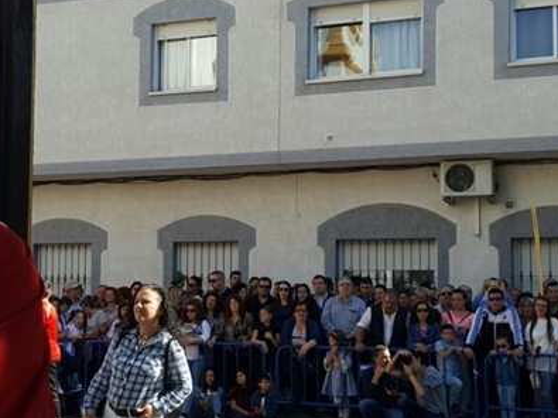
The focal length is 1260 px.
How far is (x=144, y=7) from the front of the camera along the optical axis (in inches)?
852

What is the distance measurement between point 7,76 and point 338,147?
1601cm

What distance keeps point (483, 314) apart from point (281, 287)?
2.86 meters

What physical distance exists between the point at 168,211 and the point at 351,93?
384cm

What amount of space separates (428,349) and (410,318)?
806 millimetres

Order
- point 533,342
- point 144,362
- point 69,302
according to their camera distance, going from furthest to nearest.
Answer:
point 69,302 → point 533,342 → point 144,362

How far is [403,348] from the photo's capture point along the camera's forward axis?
1537cm

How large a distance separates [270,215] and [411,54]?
3.48m

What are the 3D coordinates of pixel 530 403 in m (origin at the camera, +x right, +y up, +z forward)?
(2.89, -2.24, 14.88)

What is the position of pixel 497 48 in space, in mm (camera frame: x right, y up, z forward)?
(3299, 2430, 19343)

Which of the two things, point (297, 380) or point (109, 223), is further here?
point (109, 223)

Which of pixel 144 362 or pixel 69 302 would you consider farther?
pixel 69 302

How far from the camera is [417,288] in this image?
1758 cm

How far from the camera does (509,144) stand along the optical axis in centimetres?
1905

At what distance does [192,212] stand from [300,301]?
542 cm

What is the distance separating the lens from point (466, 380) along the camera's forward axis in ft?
49.1

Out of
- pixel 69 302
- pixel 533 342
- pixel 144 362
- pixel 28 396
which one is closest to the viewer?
pixel 28 396

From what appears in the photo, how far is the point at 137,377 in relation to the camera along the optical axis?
25.9 ft

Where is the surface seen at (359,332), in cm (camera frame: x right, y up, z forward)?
(99, -153, 1574)

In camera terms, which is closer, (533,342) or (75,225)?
(533,342)

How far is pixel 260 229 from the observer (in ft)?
68.6

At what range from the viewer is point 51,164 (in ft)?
72.1

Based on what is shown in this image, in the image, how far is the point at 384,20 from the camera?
20.3m
